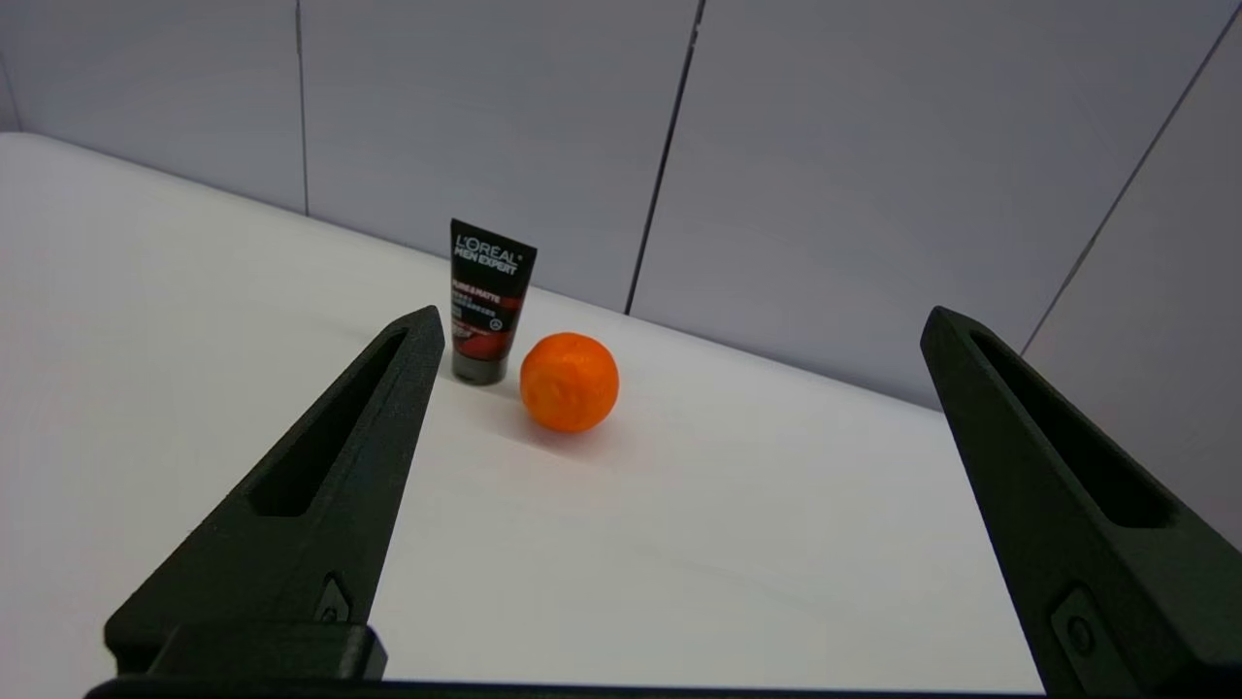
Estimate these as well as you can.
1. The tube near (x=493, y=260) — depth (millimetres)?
The camera is 456 millimetres from the tube near (x=493, y=260).
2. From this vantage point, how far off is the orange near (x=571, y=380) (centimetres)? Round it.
Close to 44 centimetres.
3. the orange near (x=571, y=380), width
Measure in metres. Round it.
Something like 0.07 metres.
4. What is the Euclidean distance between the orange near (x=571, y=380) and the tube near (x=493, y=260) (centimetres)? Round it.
Somewhere around 11 centimetres.
